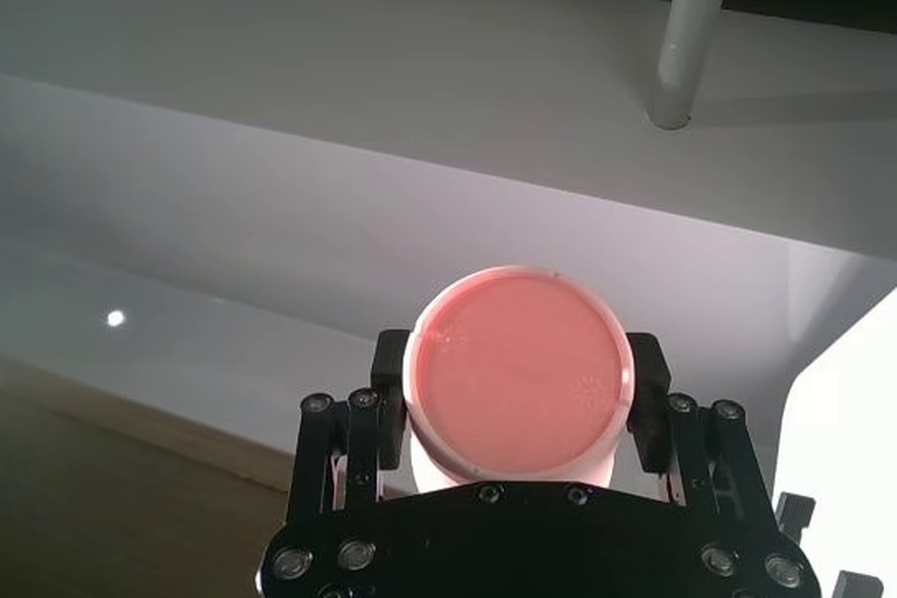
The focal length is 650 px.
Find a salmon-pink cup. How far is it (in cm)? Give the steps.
Pixel: (519, 358)
Edge pixels: (403, 381), (632, 372)
Size in the image = sqrt((632 - 403)**2 + (381 - 372)**2) = 229 px
Actual size ~ 5.4 cm
Distance = focal length * actual size / size in the image = 650 * 5.4 / 229 = 15.3 cm
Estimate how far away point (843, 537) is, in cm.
54.3
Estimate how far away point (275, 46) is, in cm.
85.5
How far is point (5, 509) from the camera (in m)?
1.100
